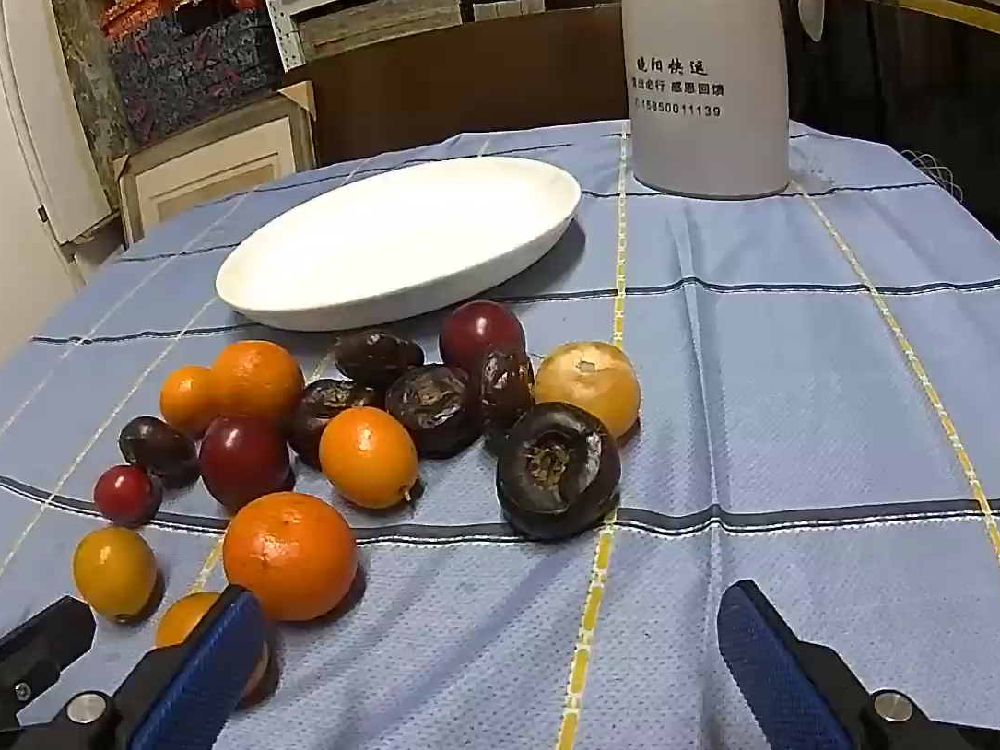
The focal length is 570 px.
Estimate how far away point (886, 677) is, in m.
0.127
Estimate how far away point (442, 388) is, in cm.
23.4
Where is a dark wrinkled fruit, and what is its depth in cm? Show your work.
Location: (558, 472)
Endpoints: (558, 403), (558, 539)
Apparent span = 539 − 403 = 136 px
Real span ≈ 4.6 cm
Depth = focal length × real span / apparent span = 570 × 4.6 / 136 = 19.3 cm
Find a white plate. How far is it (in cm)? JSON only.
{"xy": [399, 243], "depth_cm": 40.5}
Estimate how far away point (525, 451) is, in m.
0.192
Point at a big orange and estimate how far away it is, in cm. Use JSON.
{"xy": [256, 377], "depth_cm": 23.7}
